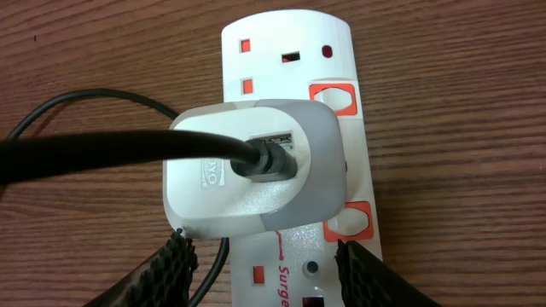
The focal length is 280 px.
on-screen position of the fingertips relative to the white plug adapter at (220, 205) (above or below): below
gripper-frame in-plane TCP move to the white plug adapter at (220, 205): left: 16 mm and up: 17 mm
